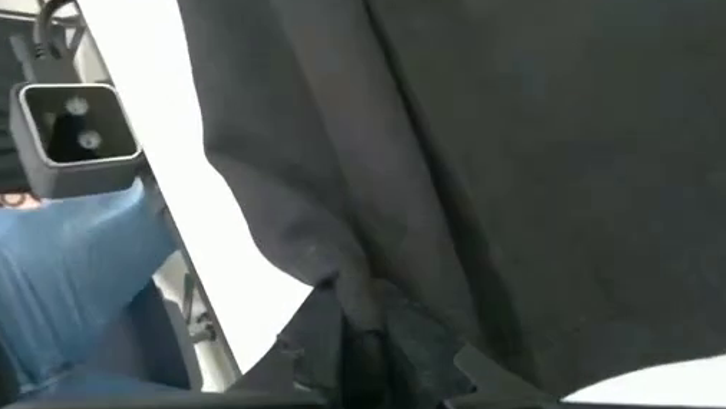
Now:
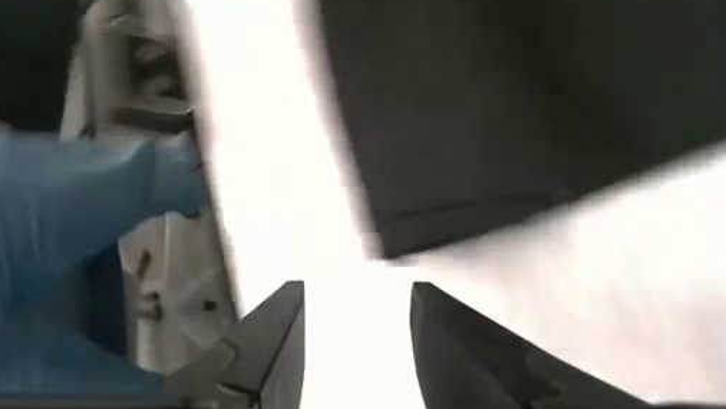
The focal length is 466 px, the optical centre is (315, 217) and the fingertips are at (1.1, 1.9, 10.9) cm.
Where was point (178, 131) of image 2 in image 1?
[133, 179]
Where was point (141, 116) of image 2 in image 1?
[85, 170]
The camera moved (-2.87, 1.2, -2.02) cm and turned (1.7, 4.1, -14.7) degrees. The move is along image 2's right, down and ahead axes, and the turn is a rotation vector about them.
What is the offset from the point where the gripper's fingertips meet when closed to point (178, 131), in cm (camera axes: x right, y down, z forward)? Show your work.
In image 1: (133, 179)
Lens distortion: small
Corrected for the turn = (133, 179) rotated by (-1.7, -4.1, 14.7) degrees = (109, 141)
Shift in x = 109 - 178 = -69 px
Pixels from centre = 109 - 315 = -206 px
Depth = (focal length × move right - pixels from centre × move ahead) / shift = (466 × (-2.87) - (-206) × (-2.02)) / (-69) = (-1337.42 - 416.12) / (-69) = -1753.54 / (-69) = 25.4 cm
Right of the camera = (x - centre x) × depth / focal length = (178 - 315) × 25.4 / 466 = -7.5 cm
Down from the camera = (y - centre y) × depth / focal length = (131 - 217) × 25.4 / 466 = -4.7 cm
Offset = (right, down, depth) - fingertips = (-7.5, -4.7, 25.4) - (1.1, 1.9, 10.9) = (-8.6, -6.6, 14.5) cm
Between the fingers? no
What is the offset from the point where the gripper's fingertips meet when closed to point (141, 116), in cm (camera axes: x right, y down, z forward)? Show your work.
In image 1: (85, 170)
Lens distortion: small
Corrected for the turn = (85, 170) rotated by (-1.7, -4.1, 14.7) degrees = (62, 119)
Shift in x = 62 - 141 = -79 px
Pixels from centre = 62 - 315 = -253 px
Depth = (focal length × move right - pixels from centre × move ahead) / shift = (466 × (-2.87) - (-253) × (-2.02)) / (-79) = (-1337.42 - 511.06) / (-79) = -1848.48 / (-79) = 23.4 cm
Right of the camera = (x - centre x) × depth / focal length = (141 - 315) × 23.4 / 466 = -8.7 cm
Down from the camera = (y - centre y) × depth / focal length = (116 - 217) × 23.4 / 466 = -5.1 cm
Offset = (right, down, depth) - fingertips = (-8.7, -5.1, 23.4) - (1.1, 1.9, 10.9) = (-9.8, -7.0, 12.5) cm
Between the fingers? no
